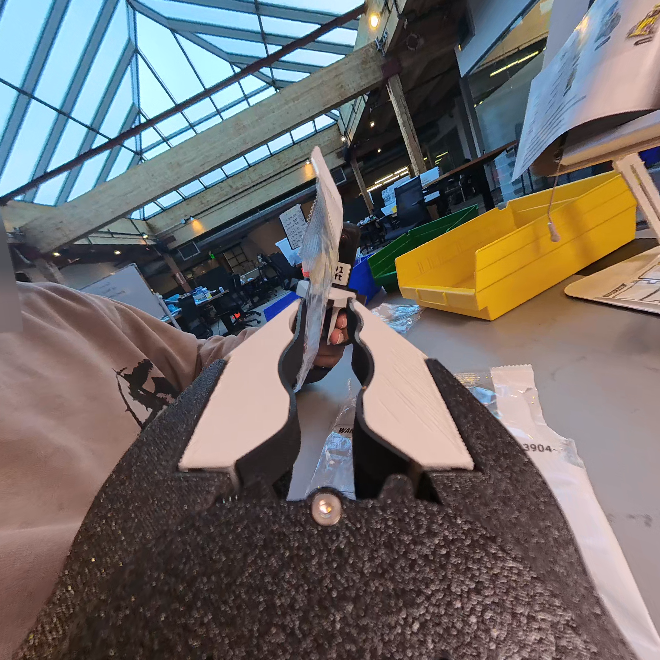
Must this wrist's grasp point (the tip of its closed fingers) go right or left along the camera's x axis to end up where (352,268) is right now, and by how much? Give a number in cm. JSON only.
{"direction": "right", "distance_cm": 3.0}

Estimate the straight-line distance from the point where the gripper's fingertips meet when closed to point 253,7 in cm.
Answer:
725.9

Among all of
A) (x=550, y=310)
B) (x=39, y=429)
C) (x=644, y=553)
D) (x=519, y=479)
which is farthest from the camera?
(x=550, y=310)

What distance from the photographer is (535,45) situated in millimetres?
3815

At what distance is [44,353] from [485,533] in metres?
0.403

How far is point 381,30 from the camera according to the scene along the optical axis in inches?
176.07

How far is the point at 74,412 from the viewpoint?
264 millimetres

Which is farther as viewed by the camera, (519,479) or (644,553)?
(644,553)

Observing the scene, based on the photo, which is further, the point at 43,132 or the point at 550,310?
the point at 43,132

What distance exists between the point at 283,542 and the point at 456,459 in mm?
42

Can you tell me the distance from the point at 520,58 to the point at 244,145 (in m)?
4.442

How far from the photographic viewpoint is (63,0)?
3.702 metres

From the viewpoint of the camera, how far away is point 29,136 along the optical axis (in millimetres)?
4413

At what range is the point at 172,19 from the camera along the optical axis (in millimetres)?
4645

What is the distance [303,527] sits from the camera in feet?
0.161

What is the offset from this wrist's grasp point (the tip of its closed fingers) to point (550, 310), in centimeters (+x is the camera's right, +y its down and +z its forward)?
(27.0, -0.9, 18.7)

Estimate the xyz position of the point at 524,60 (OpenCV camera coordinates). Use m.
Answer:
(2.822, -3.910, 4.020)

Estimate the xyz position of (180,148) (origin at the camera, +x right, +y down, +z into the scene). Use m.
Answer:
(-2.616, -3.183, 4.861)

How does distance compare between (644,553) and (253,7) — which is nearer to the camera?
(644,553)

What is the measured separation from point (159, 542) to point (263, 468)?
2.4cm

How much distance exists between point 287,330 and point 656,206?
0.439m

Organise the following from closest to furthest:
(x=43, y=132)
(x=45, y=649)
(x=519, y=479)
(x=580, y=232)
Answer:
(x=45, y=649), (x=519, y=479), (x=580, y=232), (x=43, y=132)

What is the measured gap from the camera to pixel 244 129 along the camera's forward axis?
4.845m

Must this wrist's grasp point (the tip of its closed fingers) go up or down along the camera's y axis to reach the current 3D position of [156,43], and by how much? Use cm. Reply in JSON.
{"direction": "up", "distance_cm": 491.0}

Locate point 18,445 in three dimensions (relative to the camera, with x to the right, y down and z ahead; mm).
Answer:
(-239, 88, 212)

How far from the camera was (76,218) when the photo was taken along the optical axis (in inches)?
190.86

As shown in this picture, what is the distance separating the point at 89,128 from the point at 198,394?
7458 mm
